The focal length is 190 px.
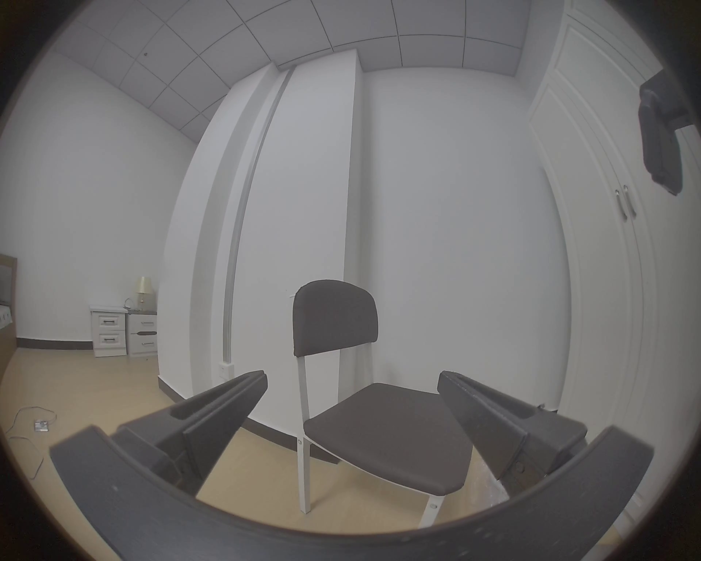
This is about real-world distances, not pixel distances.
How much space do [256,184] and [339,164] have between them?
0.513 m

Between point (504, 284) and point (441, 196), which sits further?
point (441, 196)

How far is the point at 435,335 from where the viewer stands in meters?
0.878

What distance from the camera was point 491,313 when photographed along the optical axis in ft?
2.666

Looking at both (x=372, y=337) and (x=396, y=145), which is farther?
(x=396, y=145)

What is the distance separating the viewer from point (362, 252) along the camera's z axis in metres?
1.032

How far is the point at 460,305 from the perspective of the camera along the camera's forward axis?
86.3 cm

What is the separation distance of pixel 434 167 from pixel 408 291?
0.770 metres

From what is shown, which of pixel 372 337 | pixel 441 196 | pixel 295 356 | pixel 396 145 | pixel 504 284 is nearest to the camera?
pixel 295 356

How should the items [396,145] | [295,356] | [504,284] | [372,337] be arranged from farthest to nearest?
[396,145], [504,284], [372,337], [295,356]

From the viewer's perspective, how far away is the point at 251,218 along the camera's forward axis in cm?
93.0

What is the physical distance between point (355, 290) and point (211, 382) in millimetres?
1044

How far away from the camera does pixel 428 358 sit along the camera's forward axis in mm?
871

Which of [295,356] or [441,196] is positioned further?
[441,196]

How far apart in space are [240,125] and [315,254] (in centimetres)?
119.0

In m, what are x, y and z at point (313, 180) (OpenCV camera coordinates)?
(-0.182, -0.490, 0.848)

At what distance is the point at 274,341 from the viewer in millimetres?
798

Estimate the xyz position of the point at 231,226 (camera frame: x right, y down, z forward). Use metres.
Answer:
(-0.685, -0.312, 0.953)

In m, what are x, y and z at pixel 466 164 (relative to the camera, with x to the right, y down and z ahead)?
(0.707, -0.711, 0.926)

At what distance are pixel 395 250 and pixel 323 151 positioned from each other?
2.126ft

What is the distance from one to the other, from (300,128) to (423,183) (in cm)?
82.0

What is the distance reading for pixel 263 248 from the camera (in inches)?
34.44

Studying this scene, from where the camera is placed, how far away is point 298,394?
417mm
